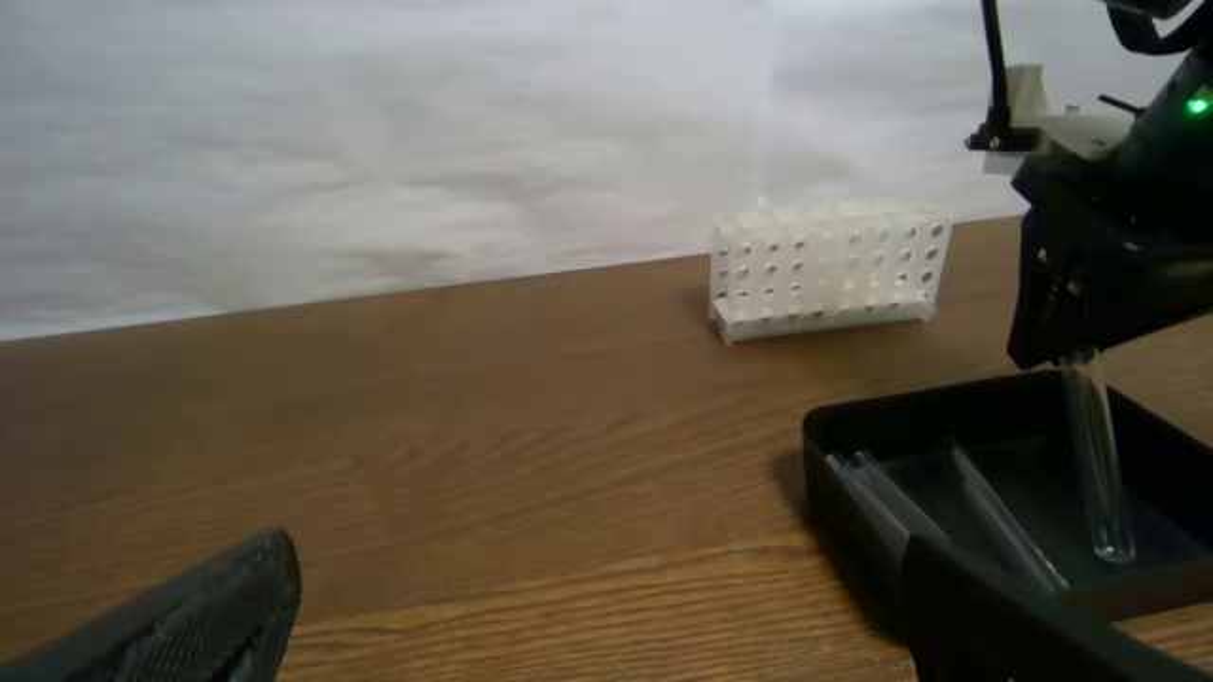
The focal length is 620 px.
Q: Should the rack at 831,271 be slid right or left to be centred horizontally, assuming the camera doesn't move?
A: Left
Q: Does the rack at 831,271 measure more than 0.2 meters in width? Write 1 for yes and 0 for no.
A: 0
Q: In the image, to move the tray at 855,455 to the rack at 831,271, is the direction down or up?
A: Up
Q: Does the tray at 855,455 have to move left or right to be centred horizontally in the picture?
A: Left
